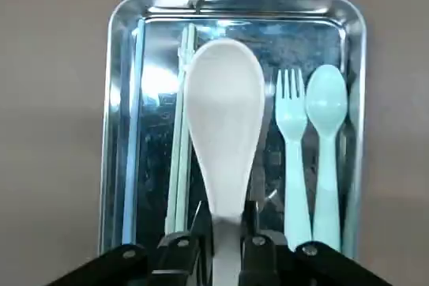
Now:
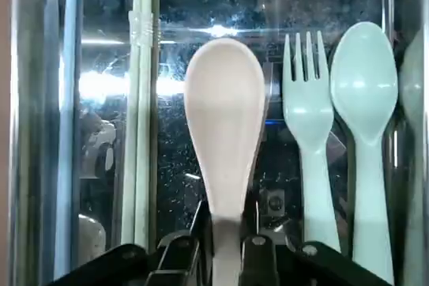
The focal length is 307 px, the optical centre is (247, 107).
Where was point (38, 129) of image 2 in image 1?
[116, 121]
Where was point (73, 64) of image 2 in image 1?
[139, 79]
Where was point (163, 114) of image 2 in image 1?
hidden
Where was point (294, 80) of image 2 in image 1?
[283, 98]
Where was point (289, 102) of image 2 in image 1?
[279, 112]
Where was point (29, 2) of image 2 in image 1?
[116, 40]
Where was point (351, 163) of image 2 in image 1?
[317, 151]
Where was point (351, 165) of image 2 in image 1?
[317, 153]
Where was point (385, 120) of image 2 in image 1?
[338, 125]
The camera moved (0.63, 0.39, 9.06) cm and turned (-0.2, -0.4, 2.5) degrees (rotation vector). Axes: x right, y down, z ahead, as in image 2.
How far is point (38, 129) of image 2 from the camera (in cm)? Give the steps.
Match in image 1: (116, 121)
Lens distortion: small
With the camera's turn undone = (116, 121) rotated by (0.2, 0.4, -2.5) degrees = (119, 126)
Disparity in x = 119 - 38 = 81 px
Pixels from centre = 119 - 247 = -128 px
Depth = (focal length · move right - pixels from centre · move ahead) / disparity = (307 · 0.63 - (-128) · 9.06) / 81 = (193.41 - (-1159.68)) / 81 = 1353.09 / 81 = 16.7 cm
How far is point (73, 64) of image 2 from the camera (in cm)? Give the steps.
Match in image 1: (139, 79)
Lens distortion: small
With the camera's turn undone = (139, 79) rotated by (0.2, 0.4, -2.5) degrees = (140, 83)
Disparity in x = 140 - 73 = 67 px
Pixels from centre = 140 - 247 = -107 px
Depth = (focal length · move right - pixels from centre · move ahead) / disparity = (307 · 0.63 - (-107) · 9.06) / 67 = (193.41 - (-969.42)) / 67 = 1162.83 / 67 = 17.4 cm
